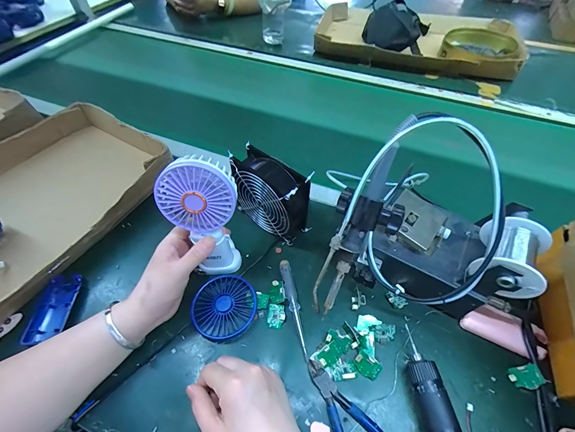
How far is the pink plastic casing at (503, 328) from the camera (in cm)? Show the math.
Opposite edges: (463, 316), (547, 353)
Actual size ≈ 11.8 cm
Size in pixels = √((547 - 463)² + (353 - 316)²) = 92 px
Focal length ≈ 280 px
Distance from the camera = focal length × actual size / size in pixels = 280 × 11.8 / 92 = 35.9 cm
